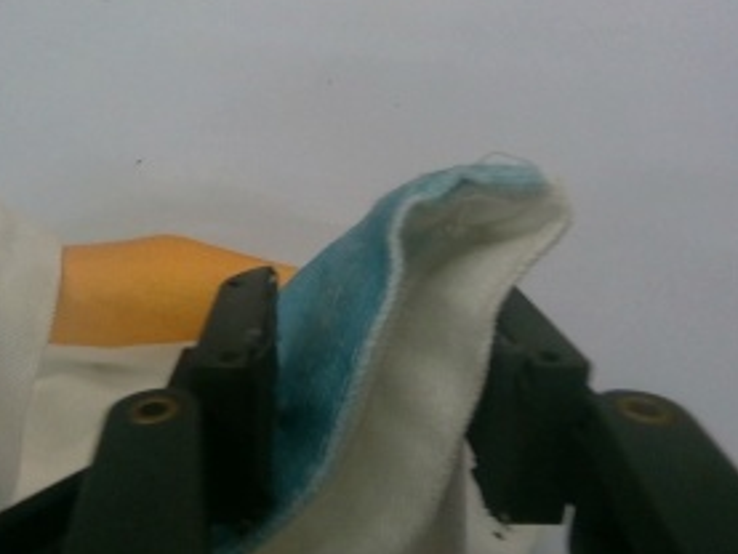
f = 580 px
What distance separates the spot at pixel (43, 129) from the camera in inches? 9.5 inches.
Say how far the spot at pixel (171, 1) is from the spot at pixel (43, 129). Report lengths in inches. 3.2 inches.
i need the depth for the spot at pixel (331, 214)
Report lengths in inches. 7.9 inches.
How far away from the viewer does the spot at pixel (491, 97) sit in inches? 8.2 inches.
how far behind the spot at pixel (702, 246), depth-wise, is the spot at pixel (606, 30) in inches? 1.3 inches.
